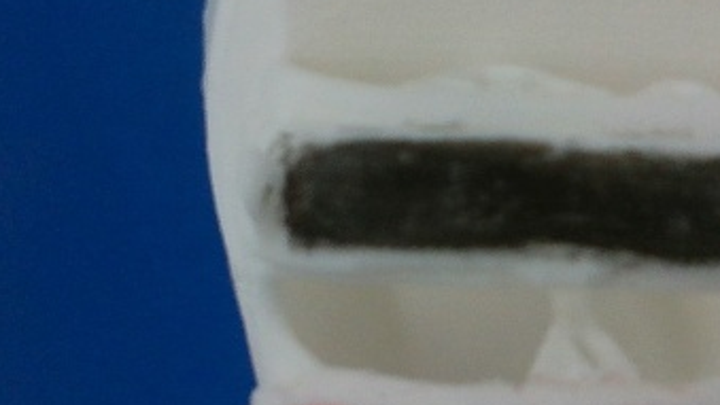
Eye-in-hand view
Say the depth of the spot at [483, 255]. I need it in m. 0.08 m.
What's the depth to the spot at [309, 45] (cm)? 10 cm.
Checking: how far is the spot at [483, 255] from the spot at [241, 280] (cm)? 4 cm.
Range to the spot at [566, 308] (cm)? 8 cm.
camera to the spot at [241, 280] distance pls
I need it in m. 0.11 m.
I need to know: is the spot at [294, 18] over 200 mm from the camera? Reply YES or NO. NO.
